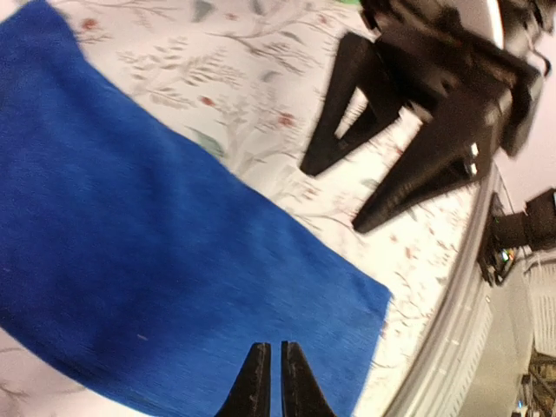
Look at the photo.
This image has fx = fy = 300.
Q1. How much distance separates the camera from the point at (x=506, y=383)?
A1. 0.401 m

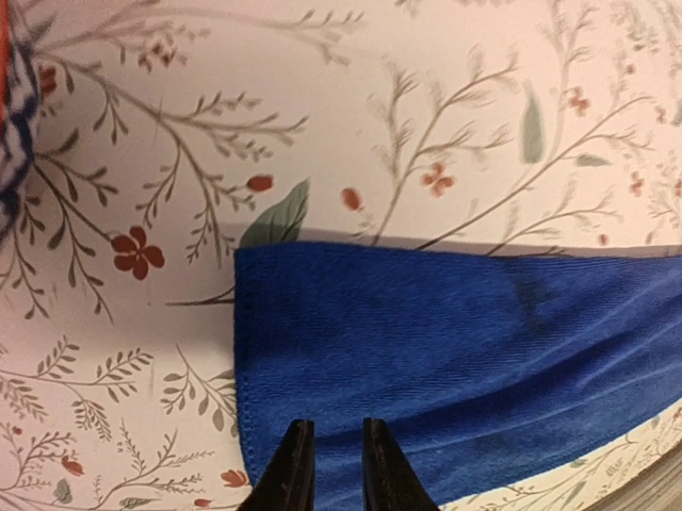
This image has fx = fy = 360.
Q2. How much distance separates the camera from the point at (x=531, y=151)?
A2. 0.132 m

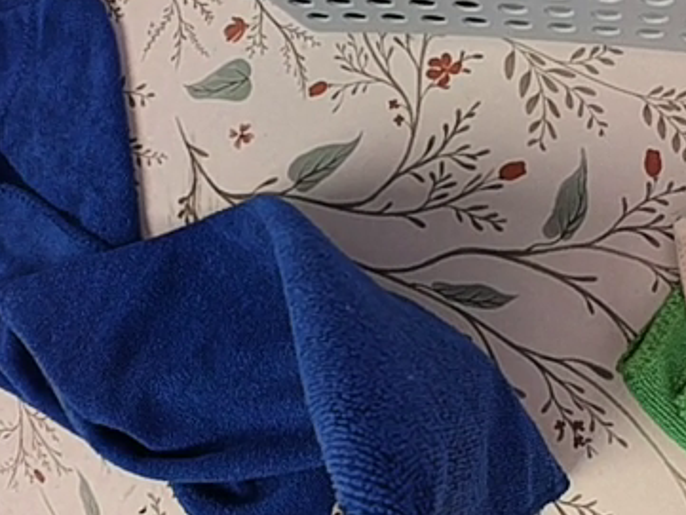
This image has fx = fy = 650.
Q3. How much distance separates the camera from the point at (x=540, y=362)?
A3. 0.214 m

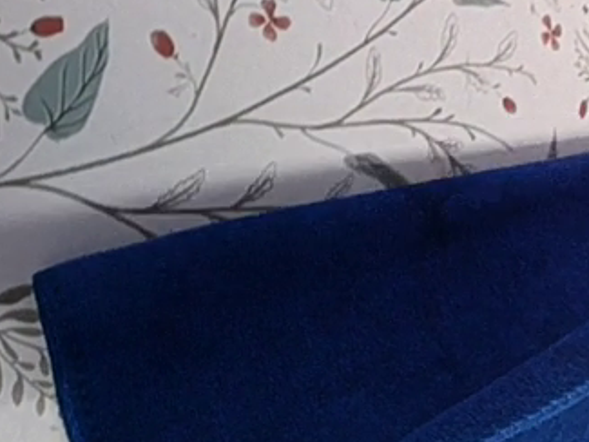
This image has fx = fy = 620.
Q4. How much distance separates the camera from the point at (x=408, y=346)?
A4. 0.184 m

